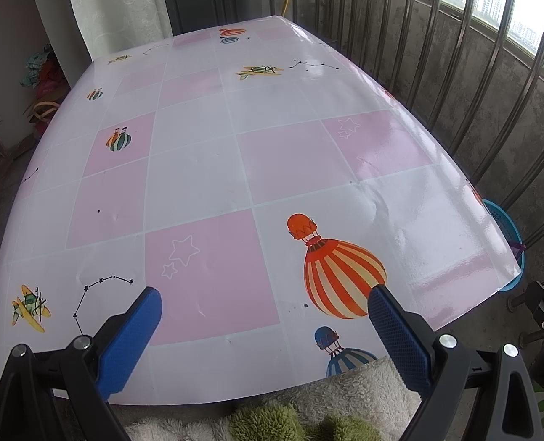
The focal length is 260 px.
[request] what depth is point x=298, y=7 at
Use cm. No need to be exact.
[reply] 126 cm, roughly.
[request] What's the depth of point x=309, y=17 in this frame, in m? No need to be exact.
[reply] 1.34 m.
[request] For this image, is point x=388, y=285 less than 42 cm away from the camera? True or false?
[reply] true
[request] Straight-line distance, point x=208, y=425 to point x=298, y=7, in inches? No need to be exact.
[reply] Looks like 76 in.
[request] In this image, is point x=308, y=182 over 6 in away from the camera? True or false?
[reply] true
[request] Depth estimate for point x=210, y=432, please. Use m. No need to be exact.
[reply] 0.17 m from the camera.
